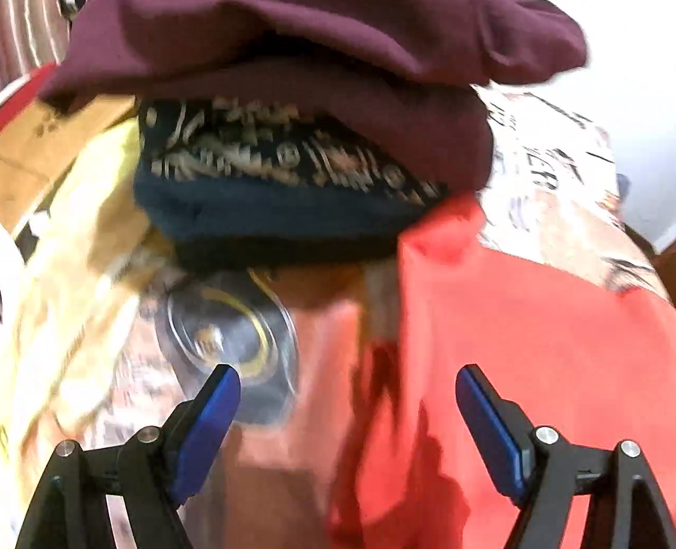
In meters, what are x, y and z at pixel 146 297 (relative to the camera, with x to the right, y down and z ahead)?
(-0.141, 0.015, 0.208)

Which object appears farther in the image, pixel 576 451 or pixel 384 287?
pixel 384 287

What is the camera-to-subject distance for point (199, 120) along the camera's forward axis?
0.156 m

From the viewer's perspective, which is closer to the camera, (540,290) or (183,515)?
(183,515)

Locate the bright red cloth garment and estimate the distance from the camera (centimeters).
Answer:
[531,366], 18.3 centimeters

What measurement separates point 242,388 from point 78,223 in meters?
0.192

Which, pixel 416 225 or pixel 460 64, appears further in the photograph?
pixel 416 225

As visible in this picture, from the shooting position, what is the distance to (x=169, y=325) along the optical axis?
0.213m

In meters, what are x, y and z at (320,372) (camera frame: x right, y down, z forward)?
(-0.012, 0.068, 0.215)

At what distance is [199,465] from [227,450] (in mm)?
130

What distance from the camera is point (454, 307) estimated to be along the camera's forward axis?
21.1cm

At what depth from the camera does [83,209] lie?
0.206 m

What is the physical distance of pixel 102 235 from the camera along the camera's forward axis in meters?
0.201

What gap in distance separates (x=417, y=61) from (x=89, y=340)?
25.6cm

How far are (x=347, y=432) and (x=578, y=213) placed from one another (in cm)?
33.9

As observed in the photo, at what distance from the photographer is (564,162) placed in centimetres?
50.0

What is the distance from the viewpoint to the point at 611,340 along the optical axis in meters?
0.201

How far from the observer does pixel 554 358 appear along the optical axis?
0.615 ft
